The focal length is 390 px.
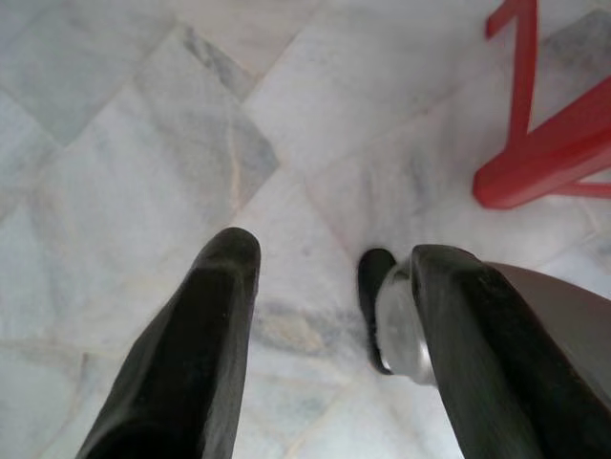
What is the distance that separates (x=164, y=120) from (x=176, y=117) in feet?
0.070

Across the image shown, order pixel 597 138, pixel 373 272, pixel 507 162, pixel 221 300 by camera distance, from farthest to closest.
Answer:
pixel 373 272 → pixel 507 162 → pixel 597 138 → pixel 221 300

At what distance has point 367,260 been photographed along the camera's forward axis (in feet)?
2.054

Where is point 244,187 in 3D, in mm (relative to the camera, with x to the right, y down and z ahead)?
(-107, -71, 660)

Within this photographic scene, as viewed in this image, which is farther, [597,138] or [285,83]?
[285,83]

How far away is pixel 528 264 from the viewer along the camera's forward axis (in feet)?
2.024

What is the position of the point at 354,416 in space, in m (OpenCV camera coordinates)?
(0.075, 0.297, 0.619)

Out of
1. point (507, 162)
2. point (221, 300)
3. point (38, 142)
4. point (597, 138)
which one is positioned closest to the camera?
point (221, 300)

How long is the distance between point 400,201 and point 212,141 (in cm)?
33.6

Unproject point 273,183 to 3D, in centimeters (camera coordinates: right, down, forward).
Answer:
(-5.8, -7.9, 65.7)

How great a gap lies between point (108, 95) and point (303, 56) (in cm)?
35.8

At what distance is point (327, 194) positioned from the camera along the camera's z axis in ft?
2.127

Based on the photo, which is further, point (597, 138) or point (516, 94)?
point (516, 94)

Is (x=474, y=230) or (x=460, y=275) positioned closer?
(x=460, y=275)

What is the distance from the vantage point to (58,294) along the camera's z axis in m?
0.678

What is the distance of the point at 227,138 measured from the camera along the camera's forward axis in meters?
0.670

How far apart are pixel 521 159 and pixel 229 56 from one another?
50.0cm

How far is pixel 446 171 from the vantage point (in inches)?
25.02

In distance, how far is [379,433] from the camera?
0.614 metres

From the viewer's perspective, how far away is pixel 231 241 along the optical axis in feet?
0.298

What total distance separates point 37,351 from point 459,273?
809mm

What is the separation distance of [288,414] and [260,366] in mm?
89

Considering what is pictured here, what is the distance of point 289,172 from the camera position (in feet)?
2.152
